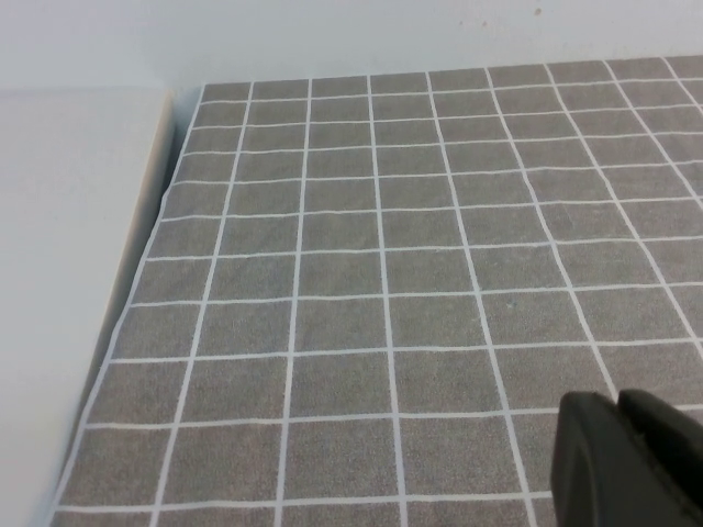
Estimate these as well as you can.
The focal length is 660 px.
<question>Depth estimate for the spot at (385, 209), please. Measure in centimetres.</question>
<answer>I'd estimate 43.0 centimetres.</answer>
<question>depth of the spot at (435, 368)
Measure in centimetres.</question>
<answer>I'd say 32.3 centimetres.</answer>
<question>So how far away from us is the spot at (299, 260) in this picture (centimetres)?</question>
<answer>39.2 centimetres from the camera.</answer>
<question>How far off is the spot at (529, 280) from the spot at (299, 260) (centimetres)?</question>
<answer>Straight line: 13.2 centimetres.</answer>
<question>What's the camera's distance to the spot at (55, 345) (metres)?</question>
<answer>I'd estimate 0.346 metres.</answer>
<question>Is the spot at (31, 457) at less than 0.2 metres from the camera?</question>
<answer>no</answer>
